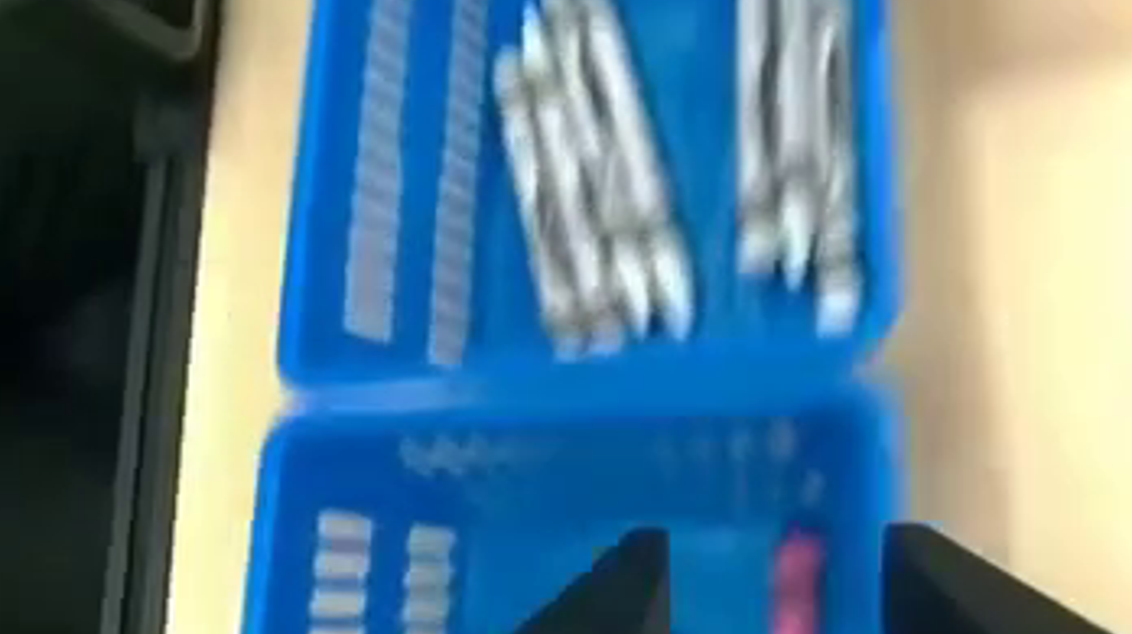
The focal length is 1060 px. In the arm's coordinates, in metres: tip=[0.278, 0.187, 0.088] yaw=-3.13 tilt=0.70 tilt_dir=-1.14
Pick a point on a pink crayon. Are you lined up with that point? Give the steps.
Pink crayon: at (801, 557)
Spot straight below the gripper: (916, 612)
Error right in the image ≈ -0.020 m
Error up in the image ≈ 0.010 m
Image right, in the arm's axes = (cos(yaw), sin(yaw)) = (cos(-3.13), sin(-3.13)) = (-1.000, -0.012)
Image up, in the arm's axes = (-sin(yaw), cos(yaw)) = (0.012, -1.000)
Move = error right * image right + error up * image up = -0.020 * (-1.000, -0.012) + 0.010 * (0.012, -1.000) = (0.020, -0.010) m
Target = tip + move = (0.278, 0.187) + (0.020, -0.010) = (0.298, 0.177) m
Distance to move = sqrt(0.020^2 + (-0.010)^2) = 0.022 m
Lined up (within 0.02 m)? 0.022 >= 0.02, so no
